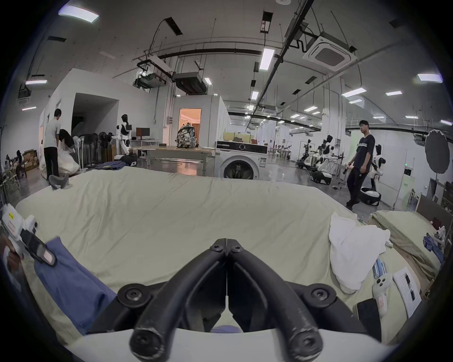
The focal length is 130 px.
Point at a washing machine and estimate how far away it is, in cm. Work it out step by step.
Position in the image: (238, 160)
Edge pixels: (215, 158), (265, 162)
Apparent size = sqrt((265 - 215)**2 + (162 - 158)**2) = 50 px
Actual size ~ 57.8 cm
Distance from the camera = focal length * actual size / apparent size = 130 * 57.8 / 50 = 150.3 cm
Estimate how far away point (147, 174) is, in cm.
90.4
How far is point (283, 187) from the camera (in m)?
0.884
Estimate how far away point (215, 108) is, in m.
5.854
